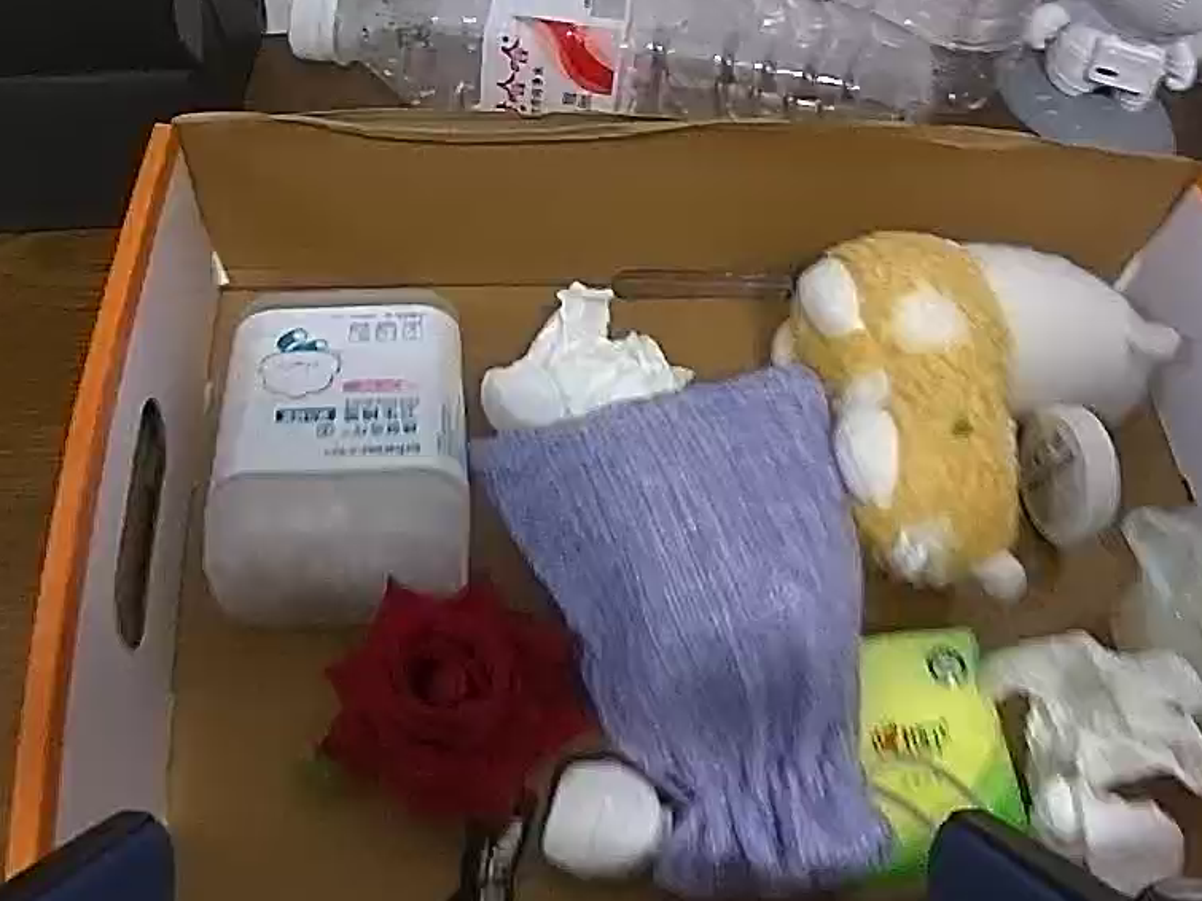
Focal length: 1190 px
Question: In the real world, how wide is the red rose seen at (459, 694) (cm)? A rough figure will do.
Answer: Approx. 5 cm.

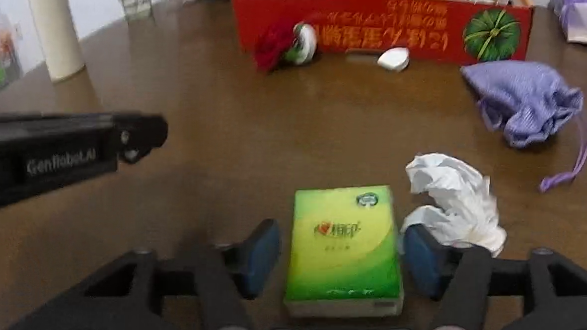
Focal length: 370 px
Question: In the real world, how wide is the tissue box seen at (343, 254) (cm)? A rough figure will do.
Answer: Approx. 4 cm.

